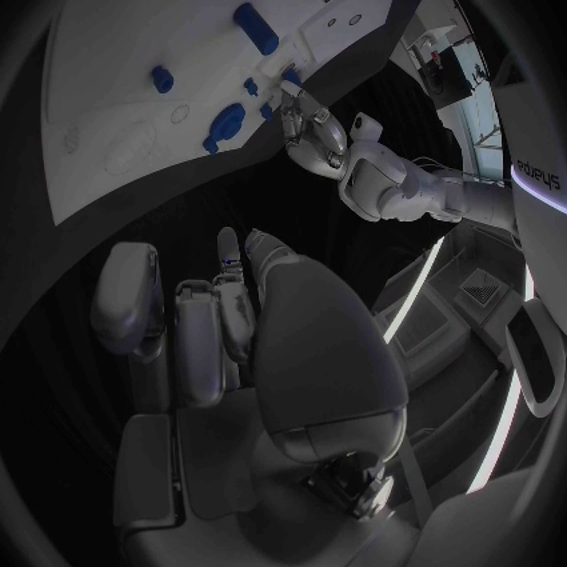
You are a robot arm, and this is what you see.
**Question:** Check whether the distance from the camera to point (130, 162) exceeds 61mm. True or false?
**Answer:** True

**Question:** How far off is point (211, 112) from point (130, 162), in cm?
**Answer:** I'd say 12.0cm.

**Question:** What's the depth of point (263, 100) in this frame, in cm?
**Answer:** The depth is 25.7cm.

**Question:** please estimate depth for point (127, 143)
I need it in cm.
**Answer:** 11.5cm or so.

